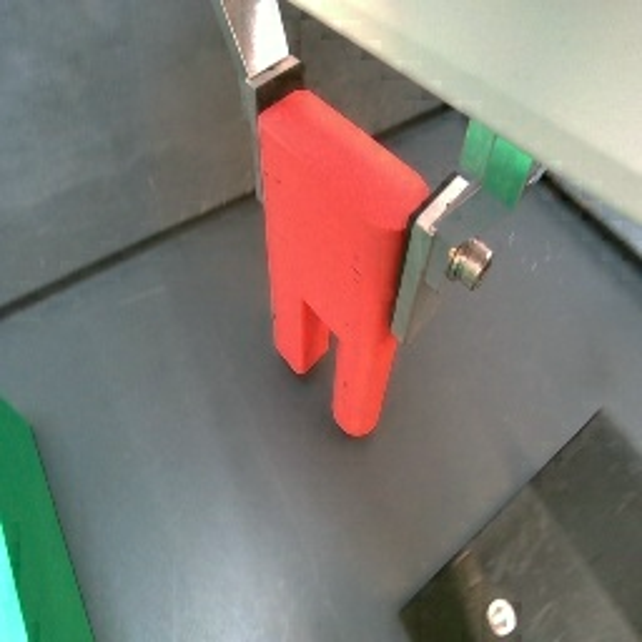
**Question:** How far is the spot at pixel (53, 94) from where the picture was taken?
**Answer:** approximately 22 centimetres

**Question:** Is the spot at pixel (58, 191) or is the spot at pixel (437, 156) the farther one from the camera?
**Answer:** the spot at pixel (437, 156)

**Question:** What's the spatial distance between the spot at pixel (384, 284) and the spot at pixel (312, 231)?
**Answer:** approximately 3 centimetres

